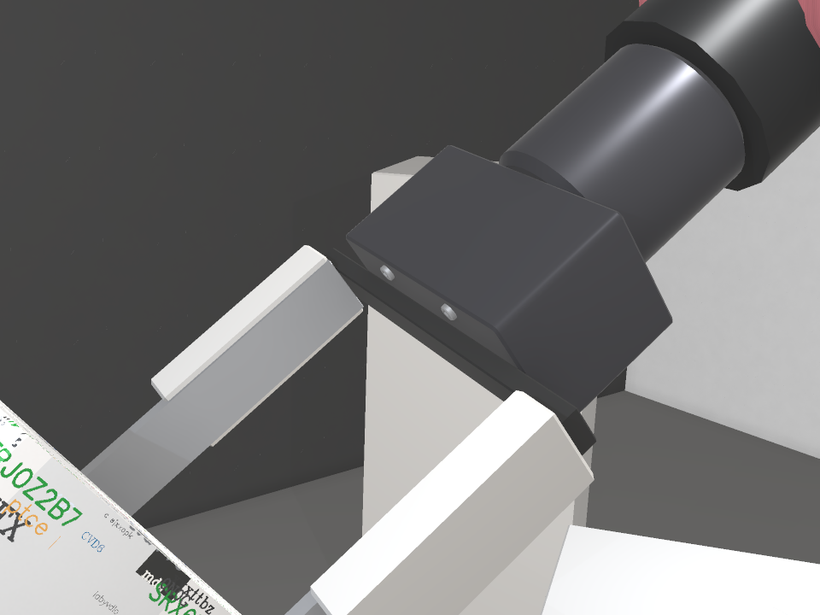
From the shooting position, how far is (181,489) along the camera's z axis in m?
3.069

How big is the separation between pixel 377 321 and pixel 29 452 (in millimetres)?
2138

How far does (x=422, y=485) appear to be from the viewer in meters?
0.243

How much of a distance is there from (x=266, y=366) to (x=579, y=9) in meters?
3.588

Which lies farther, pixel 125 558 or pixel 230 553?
pixel 230 553

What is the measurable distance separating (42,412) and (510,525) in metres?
2.695

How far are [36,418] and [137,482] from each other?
8.455 feet

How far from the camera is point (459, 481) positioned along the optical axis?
238mm

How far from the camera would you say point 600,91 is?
0.977 feet

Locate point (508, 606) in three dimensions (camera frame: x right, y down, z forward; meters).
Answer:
(0.229, 0.695, 2.418)

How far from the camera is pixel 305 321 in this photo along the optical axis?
338 mm

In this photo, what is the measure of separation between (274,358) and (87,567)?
0.420 ft

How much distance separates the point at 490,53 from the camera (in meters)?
3.473

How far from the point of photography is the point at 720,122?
0.293m

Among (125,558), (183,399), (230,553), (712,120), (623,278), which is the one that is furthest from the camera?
(230,553)

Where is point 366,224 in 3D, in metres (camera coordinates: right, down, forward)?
(-0.013, -0.026, 0.319)

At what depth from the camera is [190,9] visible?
2.758 m

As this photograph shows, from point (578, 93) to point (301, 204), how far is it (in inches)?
112.22

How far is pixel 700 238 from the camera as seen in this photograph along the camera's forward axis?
397.9 cm

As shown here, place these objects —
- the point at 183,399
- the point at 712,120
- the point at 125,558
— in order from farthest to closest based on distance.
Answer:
the point at 183,399 > the point at 712,120 > the point at 125,558

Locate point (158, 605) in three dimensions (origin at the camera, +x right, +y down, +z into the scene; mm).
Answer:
(-56, 66, 230)

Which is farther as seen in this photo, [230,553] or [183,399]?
[230,553]
